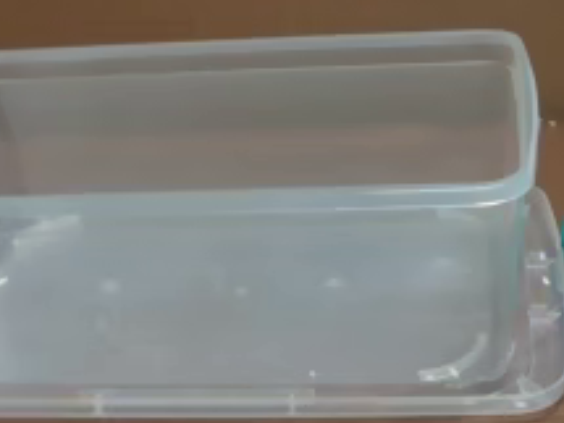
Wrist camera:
In the real scene, the point at 213,306 and the point at 216,279 are separated by 1.4 centimetres, point to point.
The camera sees the point at 38,363 at a depth of 39.8 centimetres.
The camera is separated from the point at 145,319 by 36.9 centimetres.
By my estimate, the point at 142,66 is 49.4 centimetres from the camera.
The camera is separated from the point at 213,306 by 36.0 centimetres.
The point at 216,279 appears at a camera distance of 35.2 centimetres.
